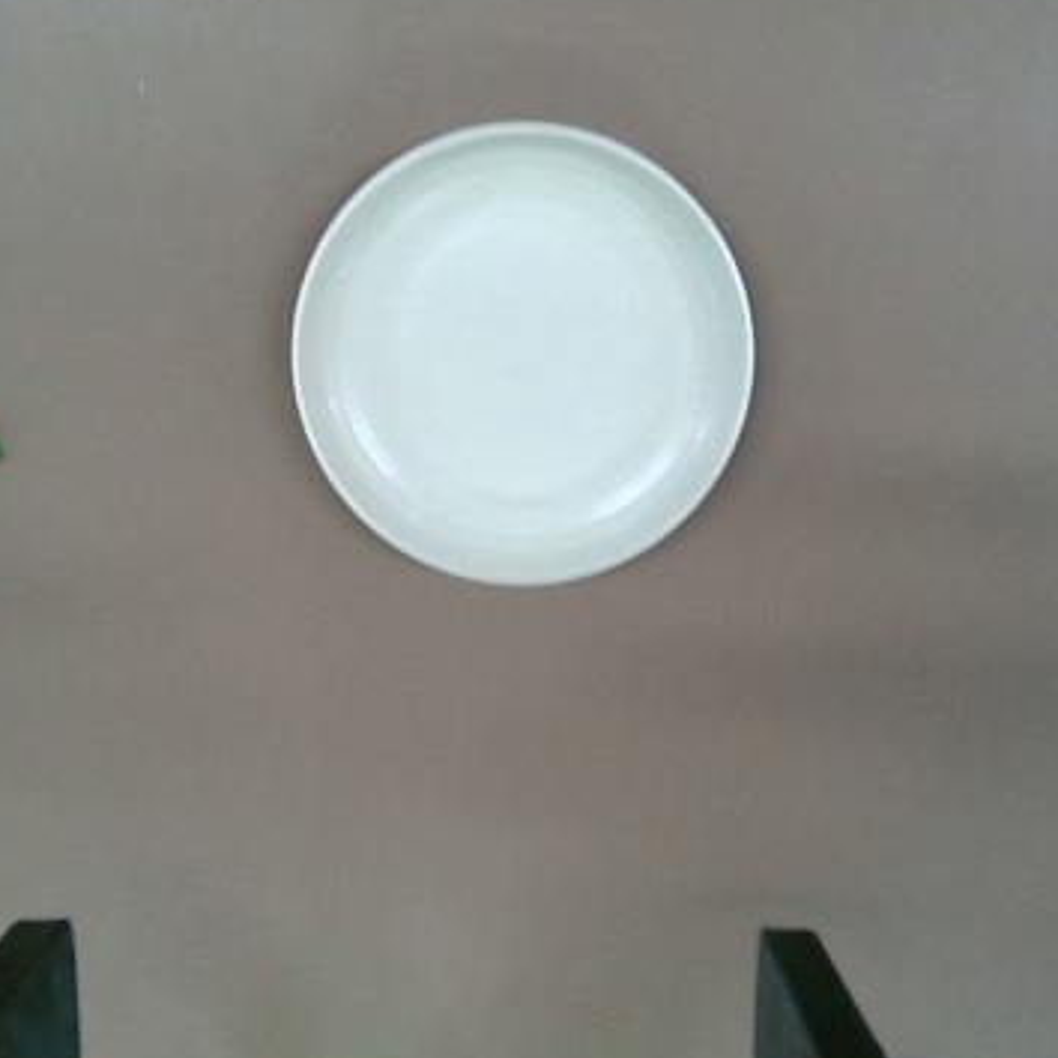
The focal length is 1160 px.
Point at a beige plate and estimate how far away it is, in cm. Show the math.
Location: (521, 351)
Edges: (291, 355), (754, 355)
Apparent size = 754 - 291 = 463 px
True size ≈ 19.8 cm
Distance from the camera = focal length · true size / apparent size = 1160 · 19.8 / 463 = 49.6 cm
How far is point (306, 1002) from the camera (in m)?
0.62
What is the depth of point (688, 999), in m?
0.61
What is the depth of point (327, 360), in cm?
50.9
